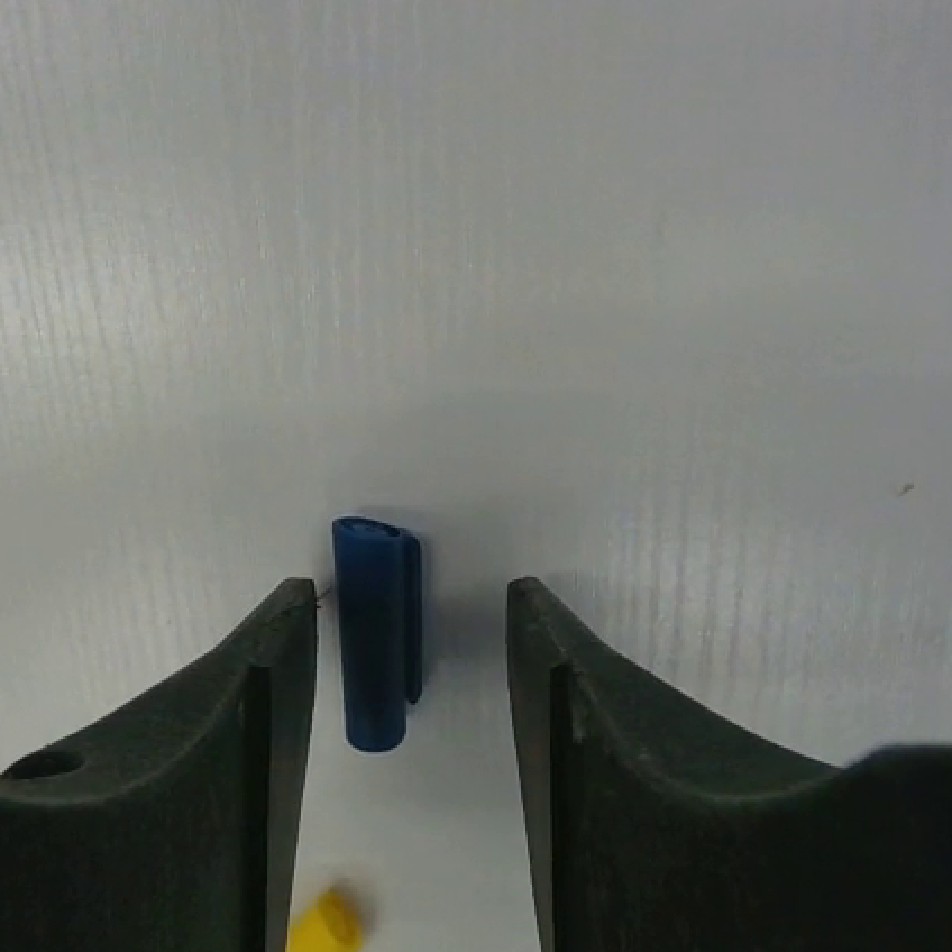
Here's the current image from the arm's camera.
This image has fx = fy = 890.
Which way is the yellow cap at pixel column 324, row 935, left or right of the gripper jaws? Left.
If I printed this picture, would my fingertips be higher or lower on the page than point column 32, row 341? Lower.
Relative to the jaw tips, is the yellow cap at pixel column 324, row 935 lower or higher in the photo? Lower.
